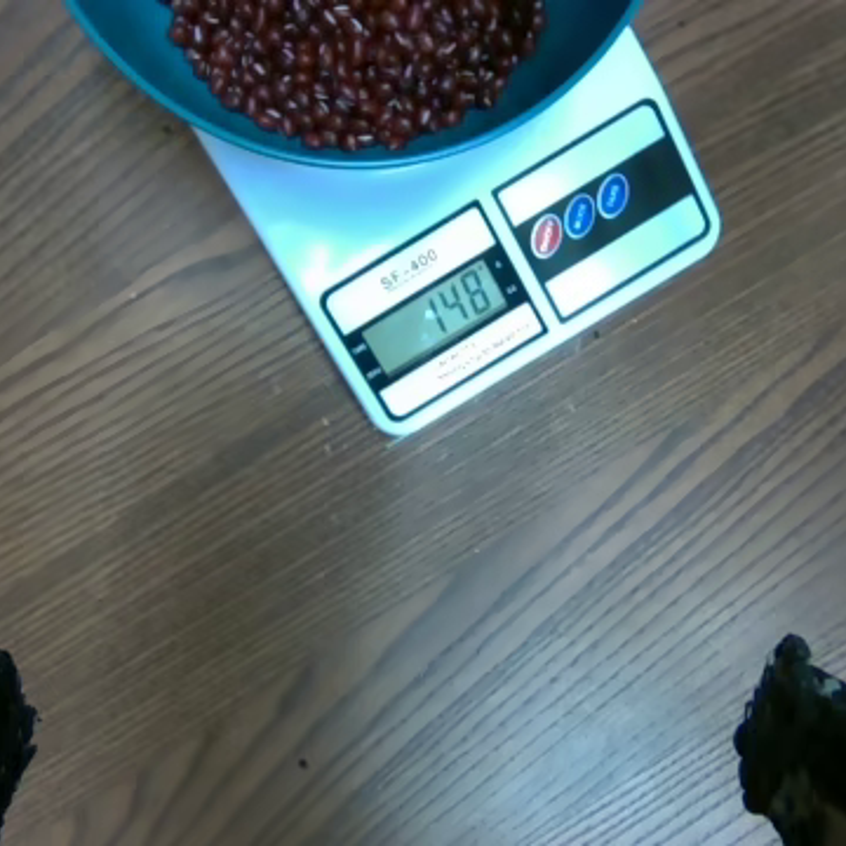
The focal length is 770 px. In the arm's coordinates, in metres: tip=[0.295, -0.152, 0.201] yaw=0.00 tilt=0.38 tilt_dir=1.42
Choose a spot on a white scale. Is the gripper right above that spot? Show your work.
White scale: pixel (454, 259)
Spot straight below the gripper: (367, 467)
Offset right in the picture ≈ 0.031 m
Offset up in the picture ≈ 0.079 m
Picture right, in the arm's axes = (cos(yaw), sin(yaw)) = (cos(0.00), sin(0.00)) = (1.000, 0.000)
Picture up, in the arm's axes = (-sin(yaw), cos(yaw)) = (0.000, 1.000)
Move = offset right · picture right + offset up · picture up = 0.031 · (1.000, 0.000) + 0.079 · (0.000, 1.000) = (0.031, 0.079) m
New position = tip + move = (0.295, -0.152) + (0.031, 0.079) = (0.326, -0.073) m
Length of the move = √(0.031² + 0.079²) = 0.085 m
Lined up (within 0.02 m)? 0.085 ≥ 0.02, so no
